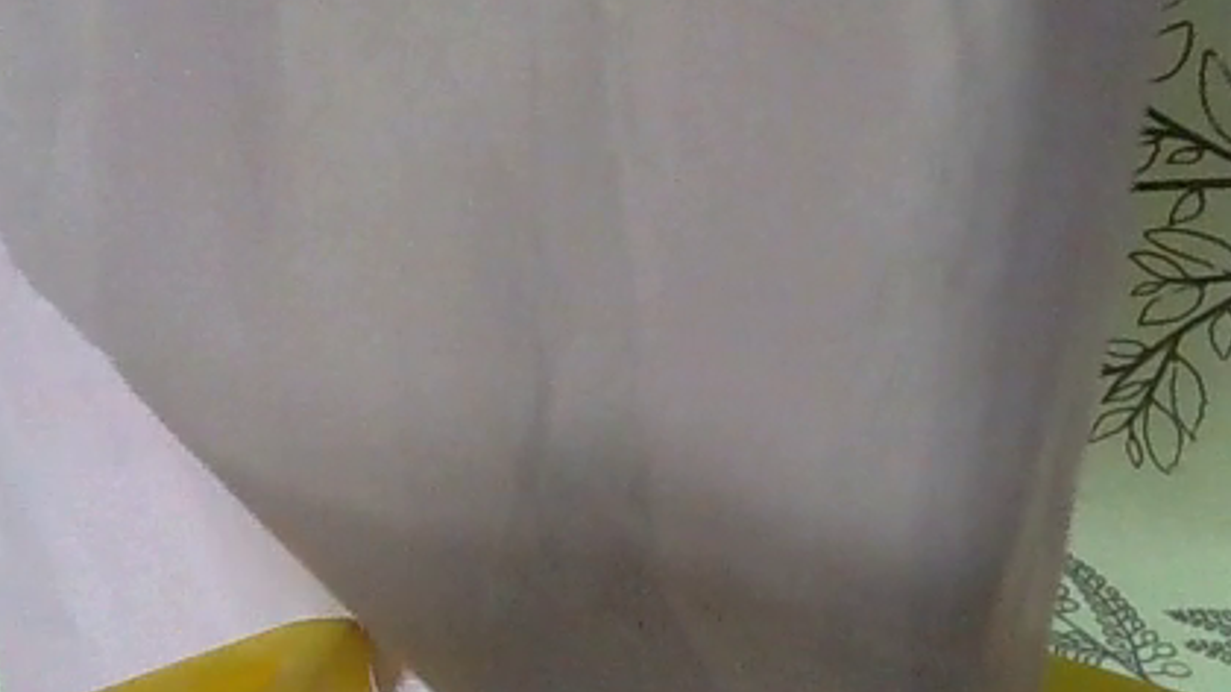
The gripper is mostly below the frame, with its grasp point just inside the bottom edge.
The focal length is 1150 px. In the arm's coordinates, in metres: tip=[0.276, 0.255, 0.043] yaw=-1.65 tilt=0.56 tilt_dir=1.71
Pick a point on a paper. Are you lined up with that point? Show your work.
Paper: at (581, 174)
Going straight down, the gripper lands at: (621, 644)
Offset right in the picture: about -0.014 m
Offset up in the picture: about 0.032 m
Picture right, in the arm's axes = (cos(yaw), sin(yaw)) = (cos(-1.65), sin(-1.65)) = (-0.079, -0.997)
Picture up, in the arm's axes = (-sin(yaw), cos(yaw)) = (0.997, -0.079)
Move = offset right * picture right + offset up * picture up = -0.014 * (-0.079, -0.997) + 0.032 * (0.997, -0.079) = (0.033, 0.011) m
Goal = tip + move = (0.276, 0.255) + (0.033, 0.011) = (0.309, 0.266) m
Length of the move = sqrt(0.033^2 + 0.011^2) = 0.035 m
Lined up (within 0.02 m)? 0.035 >= 0.02, so no
